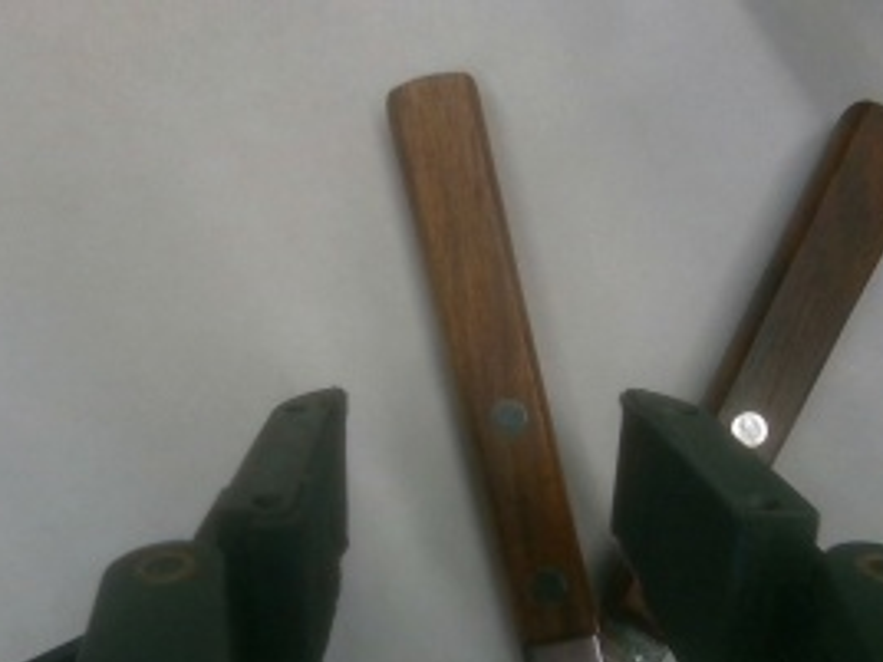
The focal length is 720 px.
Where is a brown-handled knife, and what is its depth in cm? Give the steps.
Location: (436, 103)
Opposite edges: (475, 445), (552, 427)
Span in pixels = √((552 - 475)² + (445 - 427)²) = 79 px
Actual span ≈ 1.3 cm
Depth = focal length · actual span / span in pixels = 720 · 1.3 / 79 = 11.8 cm
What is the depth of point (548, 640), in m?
0.115
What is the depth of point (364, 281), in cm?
13.2
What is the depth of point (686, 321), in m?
0.129
